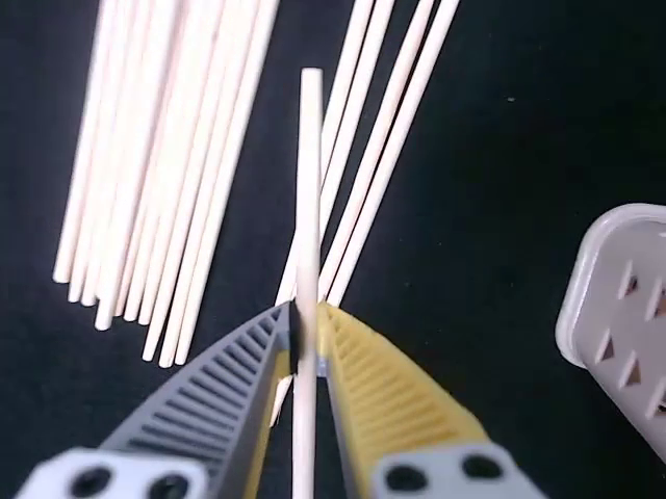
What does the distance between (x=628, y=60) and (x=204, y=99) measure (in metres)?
0.15

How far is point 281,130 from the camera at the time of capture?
6.77 inches

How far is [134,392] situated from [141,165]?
0.10 meters

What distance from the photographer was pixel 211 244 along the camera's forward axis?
18.6cm

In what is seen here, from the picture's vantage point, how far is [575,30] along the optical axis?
159 millimetres

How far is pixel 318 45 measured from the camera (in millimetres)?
162

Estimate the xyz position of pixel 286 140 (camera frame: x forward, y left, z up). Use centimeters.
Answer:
(17.3, 1.3, 3.8)

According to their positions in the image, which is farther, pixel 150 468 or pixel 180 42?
pixel 180 42

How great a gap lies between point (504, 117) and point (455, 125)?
1.7 cm

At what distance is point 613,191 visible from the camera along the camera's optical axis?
177 millimetres

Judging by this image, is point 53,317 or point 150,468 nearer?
point 150,468

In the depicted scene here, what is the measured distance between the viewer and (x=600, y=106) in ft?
0.55

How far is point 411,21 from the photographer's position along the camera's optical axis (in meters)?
0.16

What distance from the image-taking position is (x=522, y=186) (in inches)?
6.95

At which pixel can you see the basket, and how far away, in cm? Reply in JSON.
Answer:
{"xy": [619, 312], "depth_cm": 16.4}

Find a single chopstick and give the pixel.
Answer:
(308,187)

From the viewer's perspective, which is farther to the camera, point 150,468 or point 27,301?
point 27,301

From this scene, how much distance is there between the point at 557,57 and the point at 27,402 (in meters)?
0.26

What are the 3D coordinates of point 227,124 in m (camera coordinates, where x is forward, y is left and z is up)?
(0.170, 0.034, 0.043)
